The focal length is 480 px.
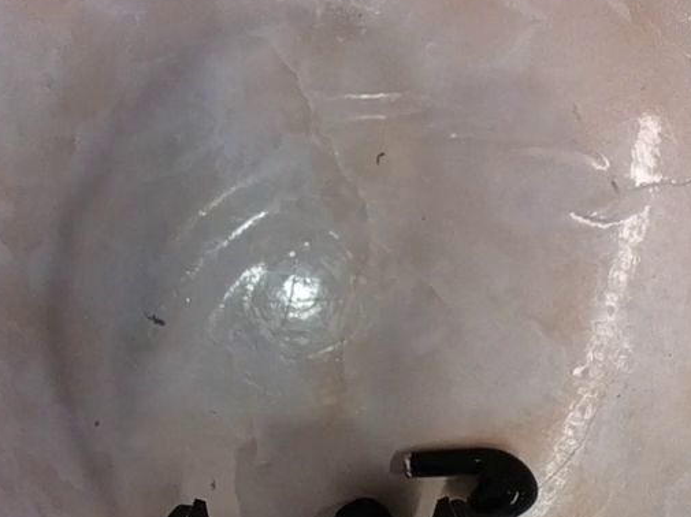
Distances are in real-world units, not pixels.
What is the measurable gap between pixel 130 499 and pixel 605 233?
0.466ft

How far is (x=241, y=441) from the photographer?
11.1 centimetres

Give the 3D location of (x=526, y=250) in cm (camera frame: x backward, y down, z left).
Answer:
(-10.3, -0.2, -4.0)

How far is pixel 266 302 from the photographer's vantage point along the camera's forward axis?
10.9 centimetres

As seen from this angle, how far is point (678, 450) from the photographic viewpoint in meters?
0.100

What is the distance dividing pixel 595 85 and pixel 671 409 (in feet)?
0.269

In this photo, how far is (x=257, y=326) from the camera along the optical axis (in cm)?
10.9

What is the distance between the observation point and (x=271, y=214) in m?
0.108

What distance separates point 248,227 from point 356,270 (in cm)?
2.6

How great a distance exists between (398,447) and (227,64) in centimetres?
10.0

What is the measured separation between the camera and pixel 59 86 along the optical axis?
11.2 cm

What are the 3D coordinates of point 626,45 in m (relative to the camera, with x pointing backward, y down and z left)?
(-0.098, -0.053, -0.070)

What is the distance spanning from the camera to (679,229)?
0.324 ft

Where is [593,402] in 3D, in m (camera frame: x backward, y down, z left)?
(-0.102, 0.034, -0.060)

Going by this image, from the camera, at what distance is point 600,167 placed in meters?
0.101

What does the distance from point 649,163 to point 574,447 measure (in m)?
0.071

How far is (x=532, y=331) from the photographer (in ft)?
0.340

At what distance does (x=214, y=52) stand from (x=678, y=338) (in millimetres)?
134
